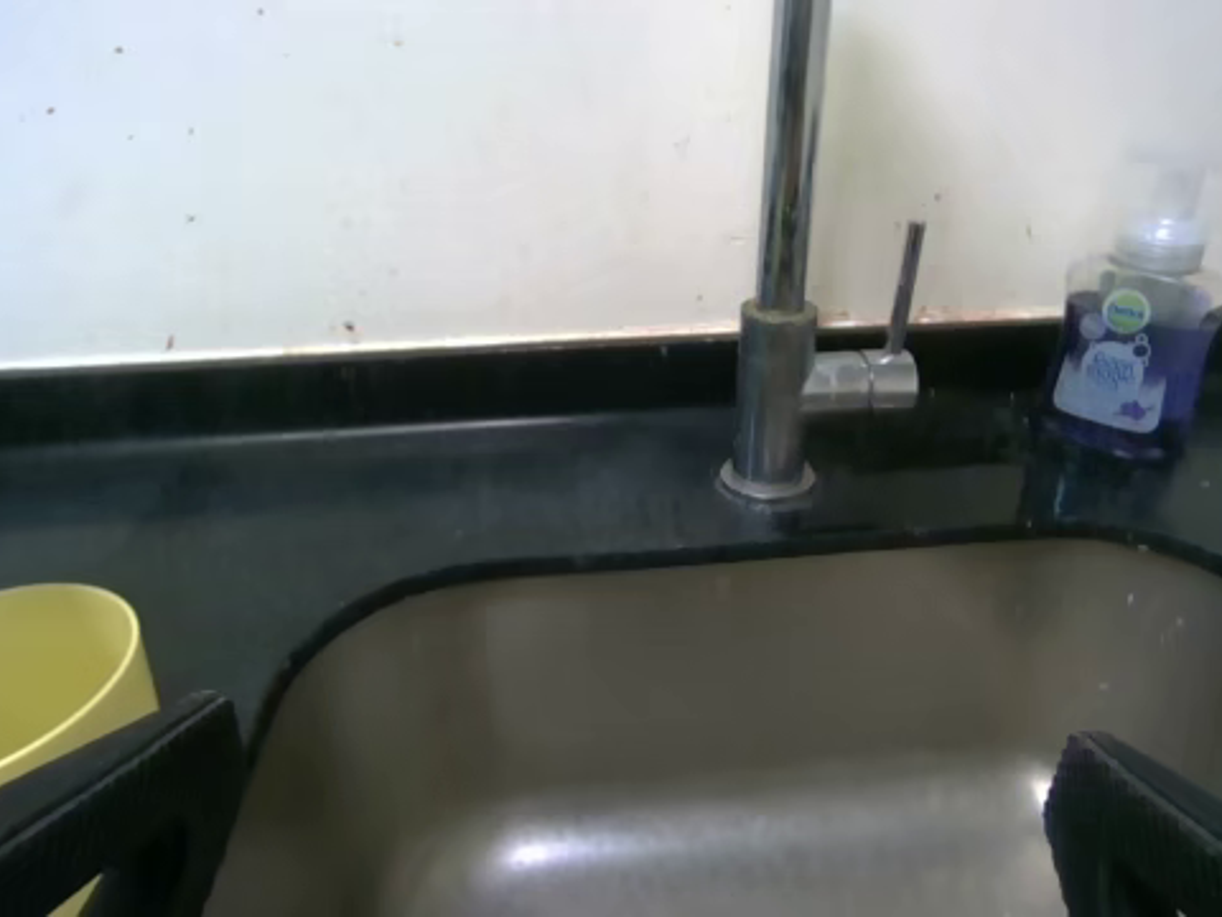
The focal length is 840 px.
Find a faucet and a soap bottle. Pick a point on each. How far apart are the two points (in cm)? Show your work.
Faucet: at (798, 383), depth ≈ 41.2 cm
Soap bottle: at (1149, 304), depth ≈ 44.5 cm
Offset in the image plane ≈ 20.1 cm
Depth offset = 44.5 - 41.2 = 3.3 cm
Distance = sqrt(offset in the image plane^2 + depth offset^2) = sqrt(20.1^2 + 3.3^2) = 20.4 cm
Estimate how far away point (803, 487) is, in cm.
44.3
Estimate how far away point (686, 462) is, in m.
0.47
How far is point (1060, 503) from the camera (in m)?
0.43
